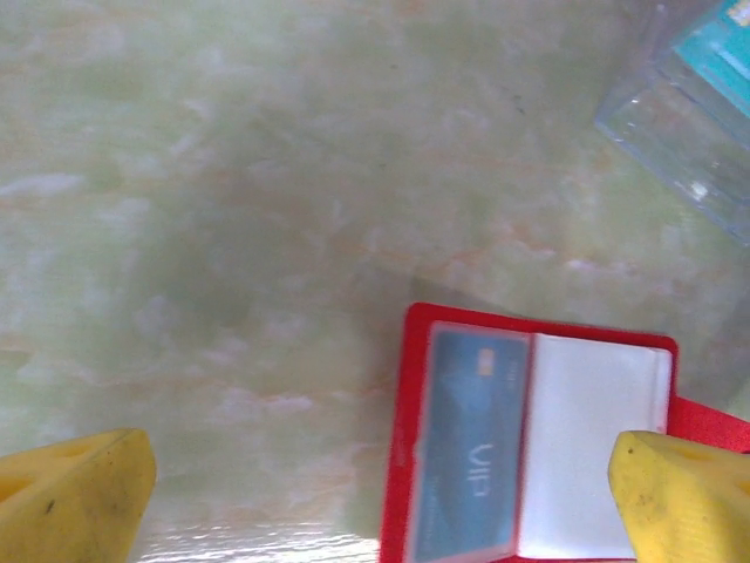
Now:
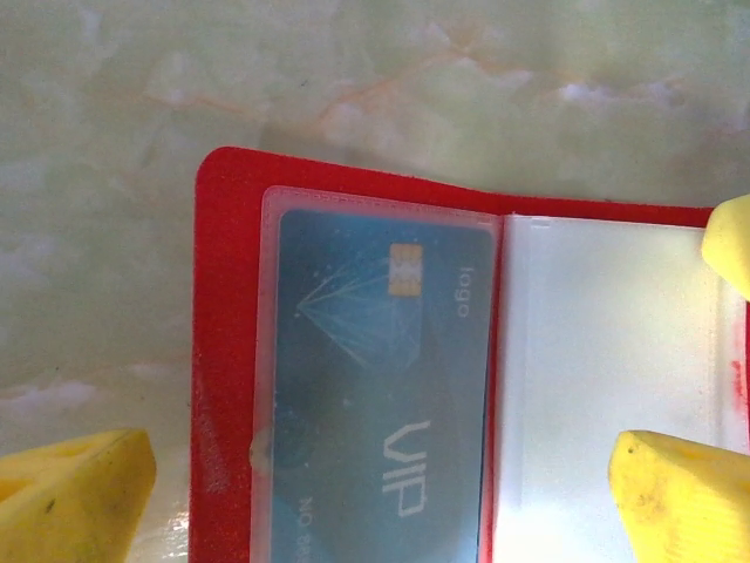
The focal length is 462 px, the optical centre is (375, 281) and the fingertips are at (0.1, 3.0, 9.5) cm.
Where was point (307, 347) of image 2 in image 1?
[442, 400]
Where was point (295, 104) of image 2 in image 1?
[432, 258]
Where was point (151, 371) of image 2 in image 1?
[343, 396]
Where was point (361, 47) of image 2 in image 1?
[468, 231]
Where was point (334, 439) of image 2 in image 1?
[449, 447]
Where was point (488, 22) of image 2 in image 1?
[533, 223]
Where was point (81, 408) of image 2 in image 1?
[306, 412]
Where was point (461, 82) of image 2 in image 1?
[516, 254]
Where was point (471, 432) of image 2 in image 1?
[512, 454]
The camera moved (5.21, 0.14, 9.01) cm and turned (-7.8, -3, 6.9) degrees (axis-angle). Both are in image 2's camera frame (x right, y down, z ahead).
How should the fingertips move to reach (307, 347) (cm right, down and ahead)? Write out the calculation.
Same point in image 1: (442, 400)
Lens distortion: small
Corrected for the turn = (442, 400) rotated by (7.8, 3, -6.9) degrees = (475, 326)
Parallax in x = 475 - 307 = 168 px
Pixels from centre = 475 - 375 = 100 px
Depth = (focal length * move right - pixels from centre * move ahead) / parallax = (462 * 5.21 - 100 * 9.01) / 168 = (2407.02 - 901) / 168 = 1506.02 / 168 = 9.0 cm
Right of the camera = (x - centre x) * depth / focal length = (307 - 375) * 9.0 / 462 = -1.3 cm
Down from the camera = (y - centre y) * depth / focal length = (347 - 281) * 9.0 / 462 = 1.3 cm
From the fingertips = (right, down, depth) - fingertips = (-1.3, 1.3, 9.0) - (0.1, 3.0, 9.5) = (-1.4, -1.7, -0.5) cm
Between the fingers? maybe
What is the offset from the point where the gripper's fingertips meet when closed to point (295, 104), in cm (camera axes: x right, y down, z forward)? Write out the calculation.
Same point in image 1: (432, 258)
Lens distortion: small
Corrected for the turn = (432, 258) rotated by (7.8, 3, -6.9) degrees = (451, 185)
Parallax in x = 451 - 295 = 156 px
Pixels from centre = 451 - 375 = 76 px
Depth = (focal length * move right - pixels from centre * move ahead) / parallax = (462 * 5.21 - 76 * 9.01) / 156 = (2407.02 - 684.76) / 156 = 1722.26 / 156 = 11.0 cm
Right of the camera = (x - centre x) * depth / focal length = (295 - 375) * 11.0 / 462 = -1.9 cm
Down from the camera = (y - centre y) * depth / focal length = (104 - 281) * 11.0 / 462 = -4.2 cm
From the fingertips = (right, down, depth) - fingertips = (-1.9, -4.2, 11.0) - (0.1, 3.0, 9.5) = (-2.0, -7.2, 1.5) cm
Between the fingers? no
